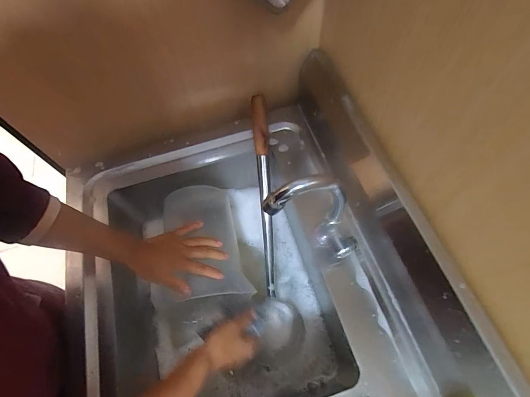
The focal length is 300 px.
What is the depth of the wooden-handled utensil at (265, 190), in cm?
55.5
